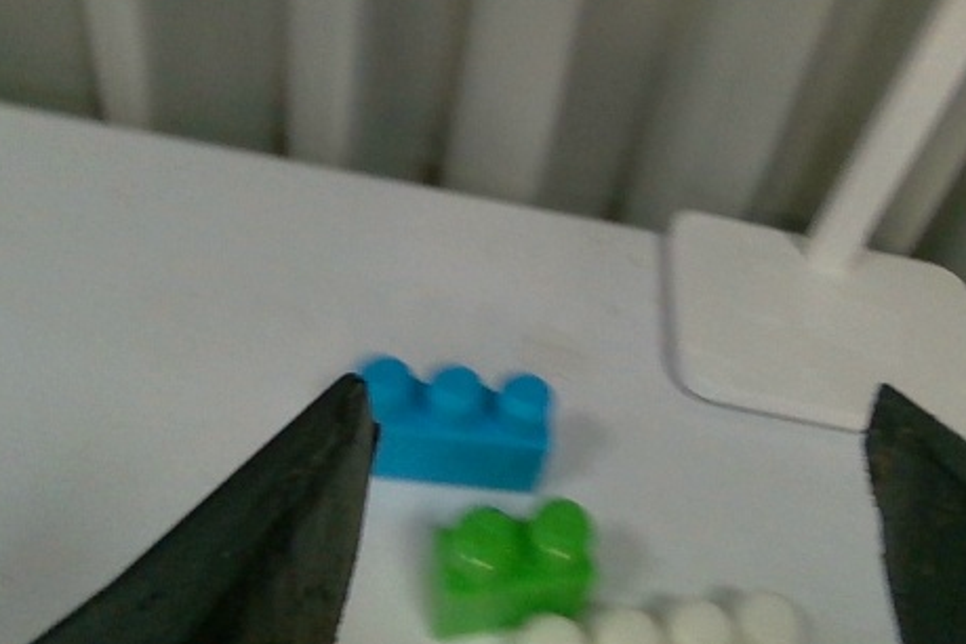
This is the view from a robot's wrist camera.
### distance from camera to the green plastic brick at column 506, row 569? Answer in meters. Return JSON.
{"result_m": 0.322}

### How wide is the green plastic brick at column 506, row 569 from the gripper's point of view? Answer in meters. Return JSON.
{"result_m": 0.044}

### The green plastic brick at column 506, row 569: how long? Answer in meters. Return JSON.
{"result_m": 0.063}

